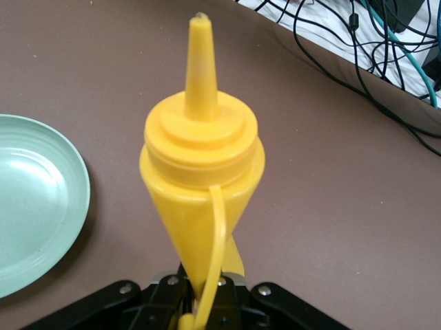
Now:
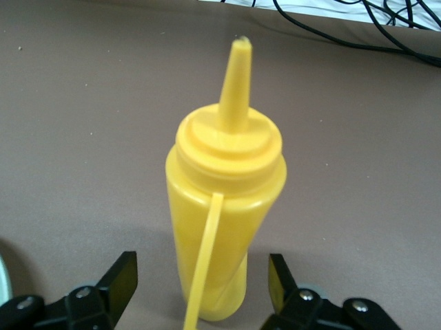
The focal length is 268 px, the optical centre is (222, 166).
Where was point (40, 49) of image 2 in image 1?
[108, 9]
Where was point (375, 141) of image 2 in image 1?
[325, 153]
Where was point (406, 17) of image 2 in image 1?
[381, 69]
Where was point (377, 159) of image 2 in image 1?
[322, 165]
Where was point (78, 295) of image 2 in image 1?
on the gripper
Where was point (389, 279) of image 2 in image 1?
[302, 234]
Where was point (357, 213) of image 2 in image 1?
[298, 194]
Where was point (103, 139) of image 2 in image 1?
[148, 100]
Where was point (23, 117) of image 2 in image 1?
[91, 65]
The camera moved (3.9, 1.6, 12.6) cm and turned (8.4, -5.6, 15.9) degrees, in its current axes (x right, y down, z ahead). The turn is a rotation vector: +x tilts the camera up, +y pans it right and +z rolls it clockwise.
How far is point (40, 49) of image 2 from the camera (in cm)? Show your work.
Same point in image 1: (108, 9)
Lens distortion: small
With the camera's turn undone = (108, 9) rotated by (-8.4, 5.6, -15.9) degrees = (114, 92)
Parallax in x = 114 - 40 = 74 px
Pixels from centre = 114 - 222 = -108 px
Depth = (focal length * move right - pixels from centre * move ahead) / parallax = (268 * 3.9 - (-108) * 12.6) / 74 = (1045.2 - (-1360.8)) / 74 = 2406 / 74 = 32.5 cm
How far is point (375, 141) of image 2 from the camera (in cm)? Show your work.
Same point in image 1: (325, 153)
Lens distortion: small
With the camera's turn undone = (325, 153) rotated by (-8.4, 5.6, -15.9) degrees = (353, 160)
Parallax in x = 353 - 375 = -22 px
Pixels from centre = 353 - 222 = 131 px
Depth = (focal length * move right - pixels from centre * move ahead) / parallax = (268 * 3.9 - 131 * 12.6) / (-22) = (1045.2 - 1650.6) / (-22) = -605.4 / (-22) = 27.5 cm
